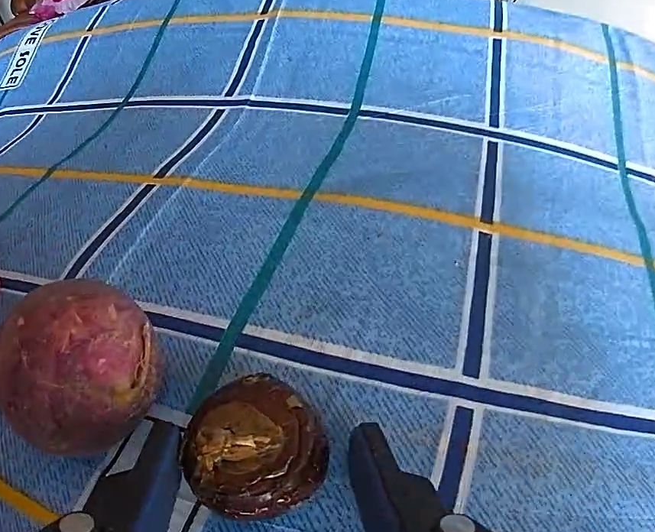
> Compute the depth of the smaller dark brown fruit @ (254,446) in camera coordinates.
approx. 0.101m
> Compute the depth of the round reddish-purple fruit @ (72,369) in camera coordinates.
approx. 0.098m
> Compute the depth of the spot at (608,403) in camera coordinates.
approx. 0.128m
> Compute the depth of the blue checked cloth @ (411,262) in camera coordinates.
approx. 0.175m
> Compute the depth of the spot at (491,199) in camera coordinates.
approx. 0.200m
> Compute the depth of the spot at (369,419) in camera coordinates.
approx. 0.130m
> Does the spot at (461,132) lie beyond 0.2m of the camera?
yep
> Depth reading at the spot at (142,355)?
approx. 0.112m
